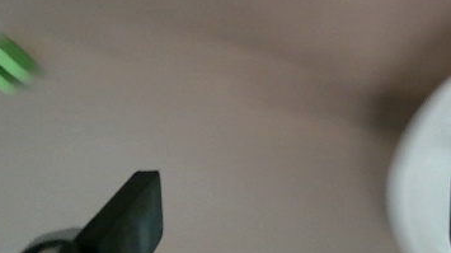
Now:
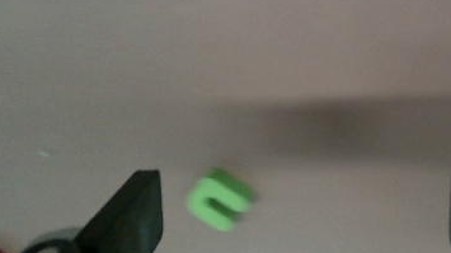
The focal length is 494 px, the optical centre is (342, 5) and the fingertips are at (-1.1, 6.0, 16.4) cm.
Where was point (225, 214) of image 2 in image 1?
[10, 82]
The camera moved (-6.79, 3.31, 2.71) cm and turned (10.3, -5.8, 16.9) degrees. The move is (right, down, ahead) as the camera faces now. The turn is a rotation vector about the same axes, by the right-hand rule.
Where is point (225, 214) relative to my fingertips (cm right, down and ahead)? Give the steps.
In image 1: (10, 82)
Lens distortion: small
Corrected for the turn = (10, 82) rotated by (-10.3, 5.8, -16.9) degrees = (109, 256)
Shift in x = 109 − 225 = -116 px
Pixels from centre = 109 − 342 = -233 px
Depth = (focal length × move right − pixels from centre × move ahead) ÷ shift = (494 × (-6.79) − (-233) × 2.71) ÷ (-116) = (-3354.26 − (-631.43)) ÷ (-116) = -2722.83 ÷ (-116) = 23.5 cm
Right of the camera = (x − centre x) × depth ÷ focal length = (225 − 342) × 23.5 ÷ 494 = -5.6 cm
Down from the camera = (y − centre y) × depth ÷ focal length = (214 − 5) × 23.5 ÷ 494 = 9.9 cm
Offset = (right, down, depth) − fingertips = (-5.6, 9.9, 23.5) − (-1.1, 6.0, 16.4) = (-4.5, 3.9, 7.1) cm
Between the fingers? no
